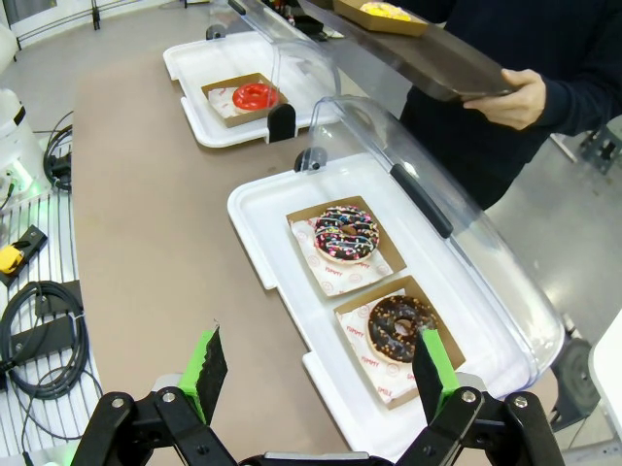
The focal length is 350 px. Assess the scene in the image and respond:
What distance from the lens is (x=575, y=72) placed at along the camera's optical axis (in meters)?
0.416

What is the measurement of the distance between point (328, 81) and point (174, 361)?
60.1 cm

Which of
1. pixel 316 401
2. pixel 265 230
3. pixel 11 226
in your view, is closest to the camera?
pixel 316 401

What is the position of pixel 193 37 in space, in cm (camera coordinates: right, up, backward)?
(-100.8, 174.3, -254.5)

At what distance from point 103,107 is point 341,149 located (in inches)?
21.76

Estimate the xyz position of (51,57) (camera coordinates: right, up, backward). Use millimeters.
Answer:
(-2430, 1714, -2312)

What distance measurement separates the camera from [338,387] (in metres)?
0.402

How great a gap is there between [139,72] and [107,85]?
0.298 ft

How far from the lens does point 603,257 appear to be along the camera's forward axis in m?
1.864

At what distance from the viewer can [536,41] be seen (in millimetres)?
426

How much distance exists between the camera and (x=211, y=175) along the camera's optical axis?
0.579 meters

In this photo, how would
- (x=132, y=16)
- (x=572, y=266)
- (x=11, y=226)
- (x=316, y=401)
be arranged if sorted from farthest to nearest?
1. (x=132, y=16)
2. (x=572, y=266)
3. (x=11, y=226)
4. (x=316, y=401)

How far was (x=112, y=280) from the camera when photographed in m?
0.450

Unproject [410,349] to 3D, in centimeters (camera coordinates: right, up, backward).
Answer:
(12.5, -13.9, -41.9)

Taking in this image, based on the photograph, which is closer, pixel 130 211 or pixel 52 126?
pixel 130 211

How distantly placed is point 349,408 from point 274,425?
92 millimetres

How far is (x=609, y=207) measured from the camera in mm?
2205

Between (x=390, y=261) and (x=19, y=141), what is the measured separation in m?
0.848

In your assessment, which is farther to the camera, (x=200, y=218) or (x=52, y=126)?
(x=52, y=126)

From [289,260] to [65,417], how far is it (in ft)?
1.567

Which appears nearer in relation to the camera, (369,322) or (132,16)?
(369,322)

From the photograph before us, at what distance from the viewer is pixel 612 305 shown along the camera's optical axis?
1.656 metres

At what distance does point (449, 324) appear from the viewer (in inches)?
18.55
